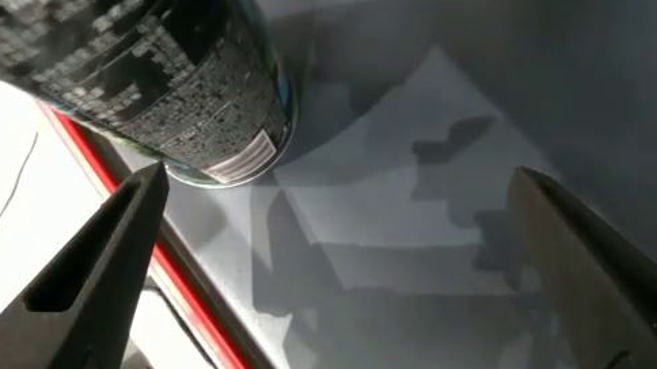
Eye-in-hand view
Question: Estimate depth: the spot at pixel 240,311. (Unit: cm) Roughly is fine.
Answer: Approx. 19 centimetres.

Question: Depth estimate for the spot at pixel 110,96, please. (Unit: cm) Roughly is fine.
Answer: Approx. 9 centimetres.

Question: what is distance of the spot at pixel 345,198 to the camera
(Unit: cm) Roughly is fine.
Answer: Approx. 20 centimetres.

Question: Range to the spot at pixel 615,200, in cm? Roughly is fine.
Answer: Approx. 19 centimetres.

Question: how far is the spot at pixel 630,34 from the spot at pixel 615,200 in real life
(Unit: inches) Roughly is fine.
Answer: Approx. 3 inches.

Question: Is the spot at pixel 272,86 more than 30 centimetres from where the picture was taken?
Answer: No.

